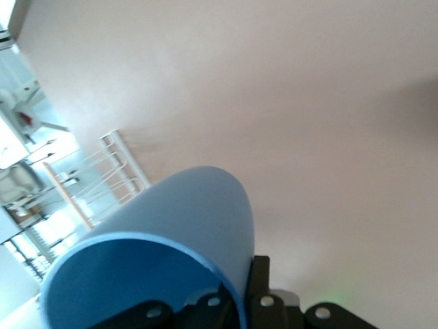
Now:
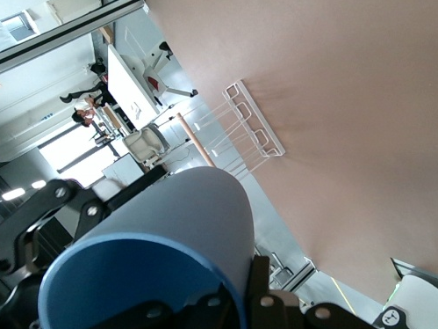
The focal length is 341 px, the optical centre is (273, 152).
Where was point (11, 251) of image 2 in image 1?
out of view
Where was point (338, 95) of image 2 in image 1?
[198, 153]
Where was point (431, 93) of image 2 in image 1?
[263, 159]
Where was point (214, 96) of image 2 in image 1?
[90, 143]
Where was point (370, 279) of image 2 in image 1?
hidden
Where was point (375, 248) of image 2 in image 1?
hidden
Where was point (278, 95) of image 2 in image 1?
[150, 148]
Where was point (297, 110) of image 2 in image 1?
[166, 163]
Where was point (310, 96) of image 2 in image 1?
[176, 152]
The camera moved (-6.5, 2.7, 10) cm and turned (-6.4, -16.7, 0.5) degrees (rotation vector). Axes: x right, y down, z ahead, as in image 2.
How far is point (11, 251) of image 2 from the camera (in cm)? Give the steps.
Same point in image 1: out of view, so can't triangulate
Estimated depth ≈ 24.6 cm
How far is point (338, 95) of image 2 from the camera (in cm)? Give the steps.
Same point in image 1: (198, 153)
Lens distortion: small
Without the rotation = (198, 153) rotated by (6.4, 16.7, -0.5) degrees = (298, 115)
Parallax in x = 298 - 338 = -40 px
Pixels from centre = 298 - 273 = 25 px
Depth = (focal length * move right - pixels from centre * move ahead) / parallax = (341 * (-6.5) - 25 * 10) / (-40) = (-2216.5 - 250) / (-40) = -2466.5 / (-40) = 61.7 cm
